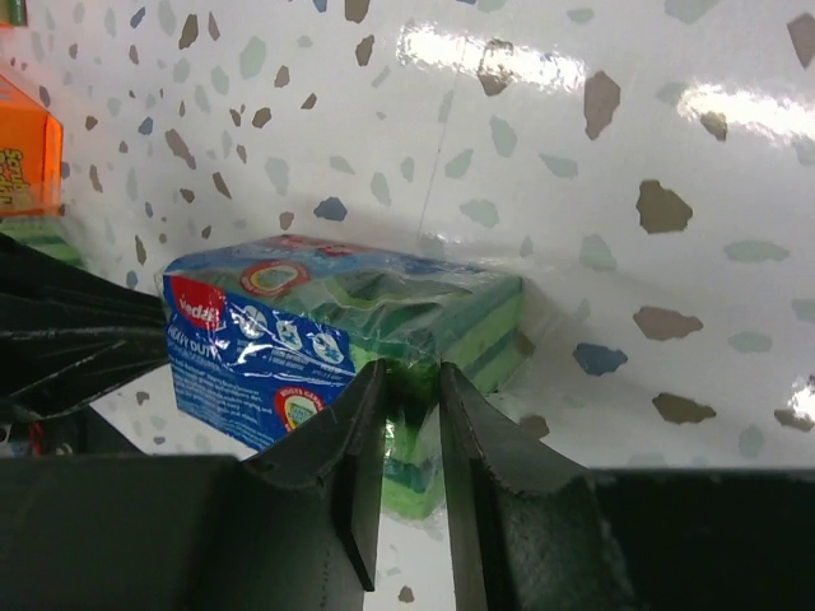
If an ultrasonic sensor beside the lens pinged both, which echo would return last: the orange pack near x=29, y=130 or the green sponge pack near x=278, y=317? Answer: The orange pack.
From the camera's view, which way, left or right, would the orange pack near x=29, y=130 need to slide to meet the gripper? Answer: Right.
If this photo were flipped left-to-right, would the orange pack near x=29, y=130 appear to the right or left of the green sponge pack near x=278, y=317? Answer: Right.
If a depth map placed the green sponge pack near x=278, y=317 at the distance where the orange pack near x=29, y=130 really is, would the mapped distance for the green sponge pack near x=278, y=317 be too low or too high? Answer: Too high.
